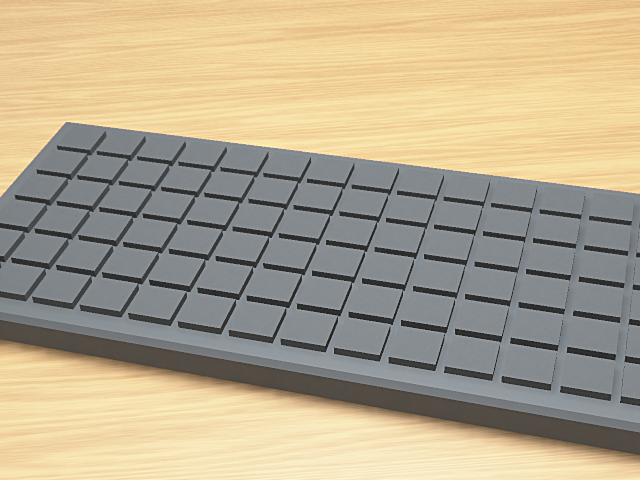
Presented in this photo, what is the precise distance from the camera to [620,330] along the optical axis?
0.386 meters

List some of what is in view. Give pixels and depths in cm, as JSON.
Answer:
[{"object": "keyboard", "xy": [333, 278], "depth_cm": 41.3}]

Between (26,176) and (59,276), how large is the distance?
77mm

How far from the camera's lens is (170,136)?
497mm

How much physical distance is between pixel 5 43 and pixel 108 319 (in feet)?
0.858

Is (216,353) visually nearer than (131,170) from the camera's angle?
Yes

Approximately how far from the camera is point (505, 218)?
0.434m

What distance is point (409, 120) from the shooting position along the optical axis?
1.726 ft

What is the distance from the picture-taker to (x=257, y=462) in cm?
36.3

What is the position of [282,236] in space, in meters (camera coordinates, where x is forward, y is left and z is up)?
(0.433, 0.014, 0.001)

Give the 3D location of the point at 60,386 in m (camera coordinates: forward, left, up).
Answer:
(0.395, 0.091, -0.052)

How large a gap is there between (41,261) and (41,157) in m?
0.079

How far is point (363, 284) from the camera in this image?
0.406 meters

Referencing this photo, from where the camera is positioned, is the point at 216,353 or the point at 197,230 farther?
the point at 197,230

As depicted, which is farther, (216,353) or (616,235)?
(616,235)

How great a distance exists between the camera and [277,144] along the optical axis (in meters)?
0.514

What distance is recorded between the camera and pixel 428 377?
14.62 inches

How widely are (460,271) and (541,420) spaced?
71 mm
